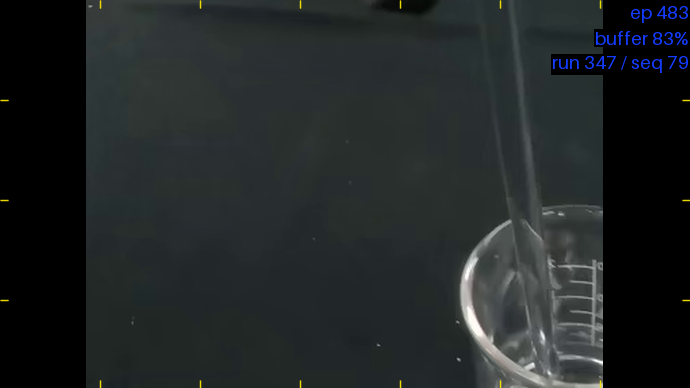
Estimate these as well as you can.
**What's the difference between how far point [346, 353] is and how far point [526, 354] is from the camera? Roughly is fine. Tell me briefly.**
Estimated 2 inches.

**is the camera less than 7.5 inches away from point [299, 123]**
no

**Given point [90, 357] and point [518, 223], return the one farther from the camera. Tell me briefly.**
Probably point [90, 357].

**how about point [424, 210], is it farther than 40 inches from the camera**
no

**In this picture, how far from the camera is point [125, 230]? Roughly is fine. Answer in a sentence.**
Point [125, 230] sits about 17 inches away.

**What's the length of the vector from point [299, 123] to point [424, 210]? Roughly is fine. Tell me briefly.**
~4 inches

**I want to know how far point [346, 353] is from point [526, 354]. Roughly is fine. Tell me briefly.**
Best guess: 3 inches.

